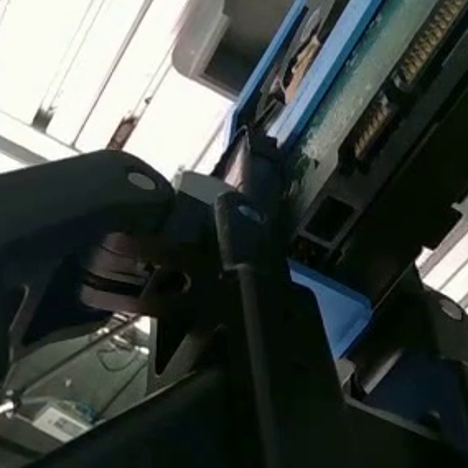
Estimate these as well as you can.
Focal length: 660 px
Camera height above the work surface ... 13 inches
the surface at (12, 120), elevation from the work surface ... 0 inches
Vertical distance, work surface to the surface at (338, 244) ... 9 inches
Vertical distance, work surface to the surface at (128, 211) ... 10 inches
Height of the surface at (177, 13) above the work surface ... 0 inches
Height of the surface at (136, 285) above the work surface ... 10 inches
